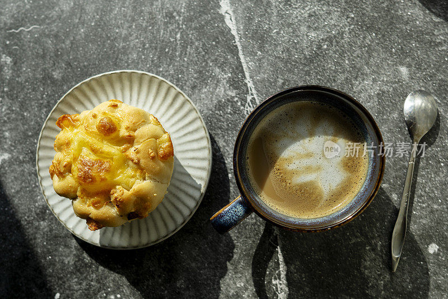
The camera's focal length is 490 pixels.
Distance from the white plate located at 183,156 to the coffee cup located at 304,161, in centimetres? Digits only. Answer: 9.5
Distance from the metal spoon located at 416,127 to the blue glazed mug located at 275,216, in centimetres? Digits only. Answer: 14.8
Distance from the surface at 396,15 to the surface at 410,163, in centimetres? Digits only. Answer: 12.8
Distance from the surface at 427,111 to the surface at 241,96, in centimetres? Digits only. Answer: 15.1
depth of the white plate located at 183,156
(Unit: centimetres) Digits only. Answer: 38.0
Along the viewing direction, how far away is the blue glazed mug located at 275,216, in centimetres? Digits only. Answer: 33.8
